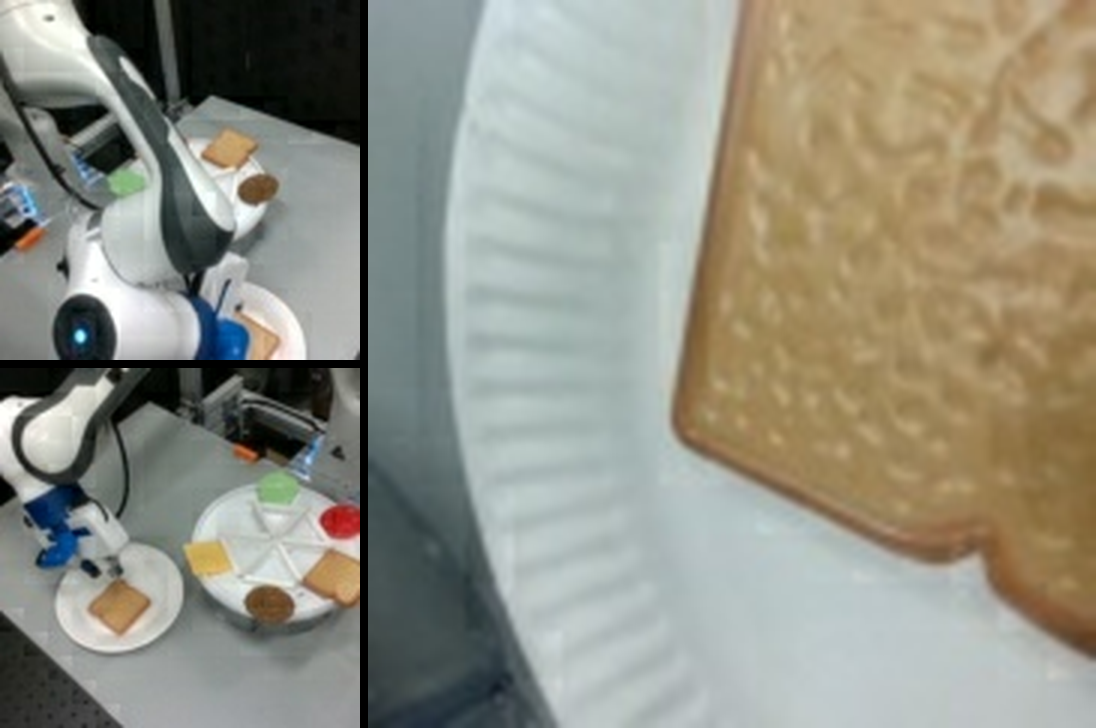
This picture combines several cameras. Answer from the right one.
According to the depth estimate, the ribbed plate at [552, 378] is 17.3 centimeters from the camera.
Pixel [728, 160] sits 13.2 centimeters from the camera.
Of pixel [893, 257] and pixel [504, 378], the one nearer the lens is pixel [893, 257].
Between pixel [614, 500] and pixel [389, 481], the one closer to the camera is pixel [614, 500].
